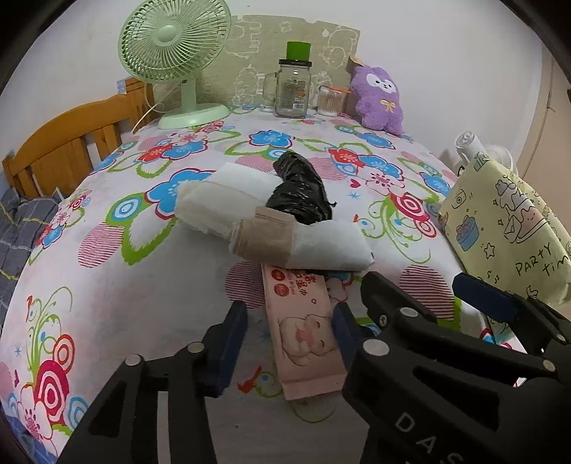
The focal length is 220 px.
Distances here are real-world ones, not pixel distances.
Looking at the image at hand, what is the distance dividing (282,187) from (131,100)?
58.5 cm

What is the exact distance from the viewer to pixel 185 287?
134mm

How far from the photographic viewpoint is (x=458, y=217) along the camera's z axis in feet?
0.546

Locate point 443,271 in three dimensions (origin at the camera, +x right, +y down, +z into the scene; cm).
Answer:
(14.0, 1.9, 16.2)

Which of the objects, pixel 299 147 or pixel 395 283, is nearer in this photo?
pixel 395 283

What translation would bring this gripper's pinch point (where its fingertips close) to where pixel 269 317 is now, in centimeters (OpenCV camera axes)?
(-0.9, 0.1, -1.7)

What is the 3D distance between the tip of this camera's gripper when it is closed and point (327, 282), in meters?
0.034

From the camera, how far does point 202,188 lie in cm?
16.1

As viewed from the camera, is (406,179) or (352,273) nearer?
(352,273)

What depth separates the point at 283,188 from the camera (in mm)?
162

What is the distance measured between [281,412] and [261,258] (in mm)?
87

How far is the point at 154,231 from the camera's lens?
0.165 meters

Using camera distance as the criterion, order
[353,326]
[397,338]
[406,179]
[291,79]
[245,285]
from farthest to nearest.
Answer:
[291,79]
[406,179]
[245,285]
[353,326]
[397,338]

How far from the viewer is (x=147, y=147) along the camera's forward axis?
0.970 feet

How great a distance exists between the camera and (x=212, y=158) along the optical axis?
0.856ft

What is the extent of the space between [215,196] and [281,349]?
119 mm

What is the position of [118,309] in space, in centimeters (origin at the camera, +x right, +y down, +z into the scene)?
(-11.7, 4.1, 11.4)

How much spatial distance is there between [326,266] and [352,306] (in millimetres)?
32

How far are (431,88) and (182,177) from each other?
2.570 ft

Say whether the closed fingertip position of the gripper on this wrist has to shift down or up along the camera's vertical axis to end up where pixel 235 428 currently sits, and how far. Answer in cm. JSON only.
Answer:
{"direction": "down", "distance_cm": 5.5}

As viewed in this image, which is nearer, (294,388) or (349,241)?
(294,388)

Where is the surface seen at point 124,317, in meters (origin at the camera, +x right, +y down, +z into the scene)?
(-0.109, 0.045, 0.111)

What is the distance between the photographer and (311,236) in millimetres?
135

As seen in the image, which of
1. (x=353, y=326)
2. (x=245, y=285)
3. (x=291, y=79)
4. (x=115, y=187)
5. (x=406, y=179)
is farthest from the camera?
(x=291, y=79)

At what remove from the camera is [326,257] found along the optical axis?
0.437ft

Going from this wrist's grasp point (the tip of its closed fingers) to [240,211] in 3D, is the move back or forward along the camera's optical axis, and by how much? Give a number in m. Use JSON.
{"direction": "forward", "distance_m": 0.025}

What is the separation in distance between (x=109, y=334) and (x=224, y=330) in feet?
0.308
